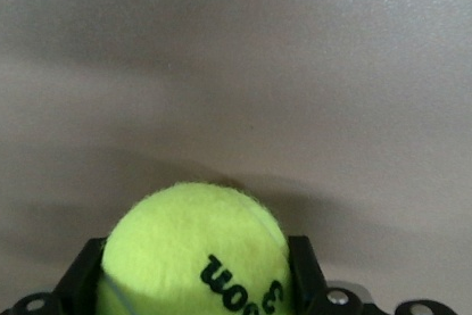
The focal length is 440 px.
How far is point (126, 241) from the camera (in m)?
0.129
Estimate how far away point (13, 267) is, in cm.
18.2
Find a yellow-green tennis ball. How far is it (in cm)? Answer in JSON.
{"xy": [195, 298], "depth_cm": 11.7}
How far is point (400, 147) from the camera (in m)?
0.156
